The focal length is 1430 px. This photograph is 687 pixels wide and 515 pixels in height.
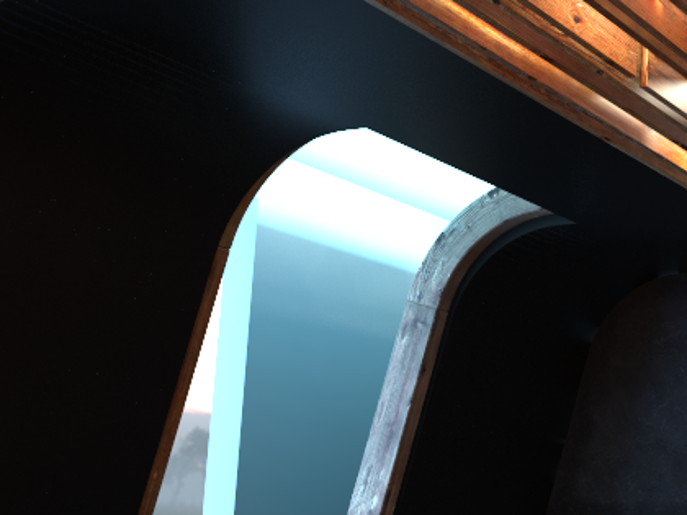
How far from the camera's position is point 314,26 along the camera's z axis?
4.09 metres

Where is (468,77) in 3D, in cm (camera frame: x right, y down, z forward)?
(39, -57, 447)

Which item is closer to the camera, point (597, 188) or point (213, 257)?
point (213, 257)

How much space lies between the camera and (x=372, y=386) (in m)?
8.45

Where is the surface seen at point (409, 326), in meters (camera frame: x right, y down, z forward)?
(0.32, 0.32, 6.86)

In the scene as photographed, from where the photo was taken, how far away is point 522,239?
6.78m

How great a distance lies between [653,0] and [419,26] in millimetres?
603

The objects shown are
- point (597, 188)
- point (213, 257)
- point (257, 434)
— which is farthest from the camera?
point (257, 434)

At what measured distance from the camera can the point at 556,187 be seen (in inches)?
231

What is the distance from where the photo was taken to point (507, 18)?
12.0 ft

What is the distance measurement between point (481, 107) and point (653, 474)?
3630 mm

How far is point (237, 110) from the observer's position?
4.93m

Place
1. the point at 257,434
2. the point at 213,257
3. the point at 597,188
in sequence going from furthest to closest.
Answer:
the point at 257,434 → the point at 597,188 → the point at 213,257

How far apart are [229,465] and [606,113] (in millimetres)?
3595

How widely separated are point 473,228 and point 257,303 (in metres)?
1.40

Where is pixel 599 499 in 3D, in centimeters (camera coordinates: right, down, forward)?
(141, 132, 793)

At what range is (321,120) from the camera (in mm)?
5078

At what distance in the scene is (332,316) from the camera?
8149 mm

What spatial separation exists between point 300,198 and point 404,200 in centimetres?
101

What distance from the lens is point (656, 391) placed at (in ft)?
25.7

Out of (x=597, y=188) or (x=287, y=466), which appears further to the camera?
(x=287, y=466)

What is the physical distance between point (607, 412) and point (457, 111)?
357 centimetres
